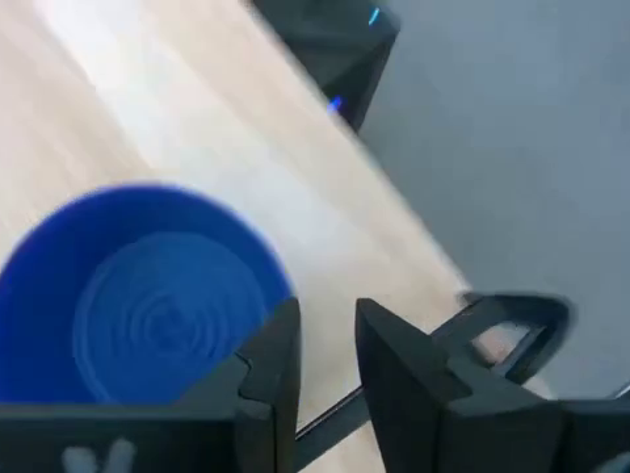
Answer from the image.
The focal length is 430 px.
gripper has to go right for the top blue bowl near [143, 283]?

no

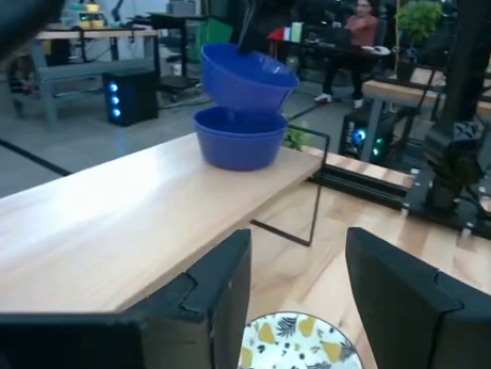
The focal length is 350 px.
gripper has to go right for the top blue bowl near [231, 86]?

no

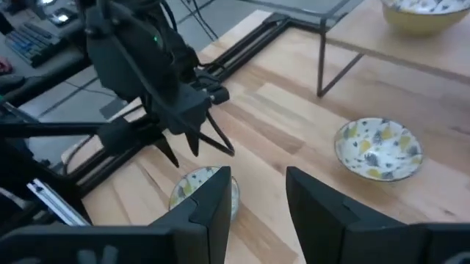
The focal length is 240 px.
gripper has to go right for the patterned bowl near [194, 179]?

no

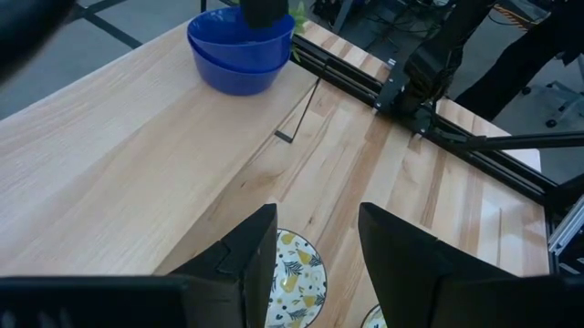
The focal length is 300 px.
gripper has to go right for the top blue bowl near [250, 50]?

no

